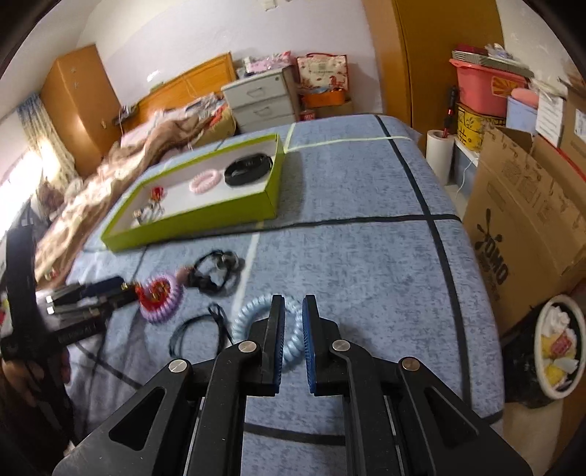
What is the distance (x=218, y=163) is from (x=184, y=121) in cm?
124.9

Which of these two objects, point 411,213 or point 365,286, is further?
point 411,213

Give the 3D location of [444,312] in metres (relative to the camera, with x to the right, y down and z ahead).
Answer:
(0.098, 0.043, 0.116)

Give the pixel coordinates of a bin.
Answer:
(556,340)

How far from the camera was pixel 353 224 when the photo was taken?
18.5cm

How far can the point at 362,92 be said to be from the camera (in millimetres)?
1377

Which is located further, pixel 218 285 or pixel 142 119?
pixel 142 119

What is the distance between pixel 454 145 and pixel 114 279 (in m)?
1.195

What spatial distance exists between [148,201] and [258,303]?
32.9 cm

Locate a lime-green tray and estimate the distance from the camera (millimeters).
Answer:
(205, 223), 222 millimeters

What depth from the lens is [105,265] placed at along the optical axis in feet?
0.837

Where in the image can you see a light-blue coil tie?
(253, 314)

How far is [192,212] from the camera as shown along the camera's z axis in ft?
0.688

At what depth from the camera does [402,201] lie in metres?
0.188

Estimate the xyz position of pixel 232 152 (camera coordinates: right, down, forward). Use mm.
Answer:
(-89, -141, 312)

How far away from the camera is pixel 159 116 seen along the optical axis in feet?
4.863

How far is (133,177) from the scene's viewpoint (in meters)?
0.724

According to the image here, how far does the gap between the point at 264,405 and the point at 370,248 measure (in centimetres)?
13.3

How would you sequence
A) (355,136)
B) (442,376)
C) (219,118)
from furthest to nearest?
(219,118) > (355,136) > (442,376)

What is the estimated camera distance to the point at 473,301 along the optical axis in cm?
11.3
